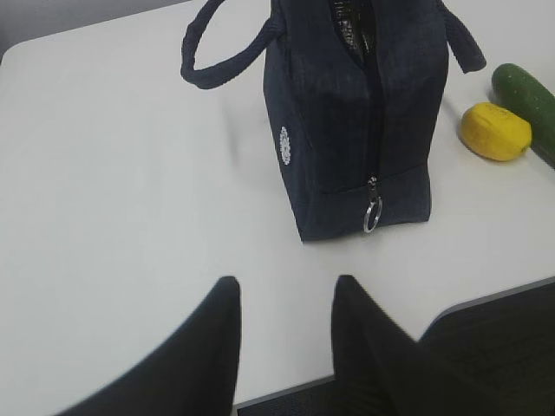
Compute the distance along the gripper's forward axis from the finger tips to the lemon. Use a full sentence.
Counting only the direction the gripper points, the lemon is ahead of the jaw tips by 33.8 cm.
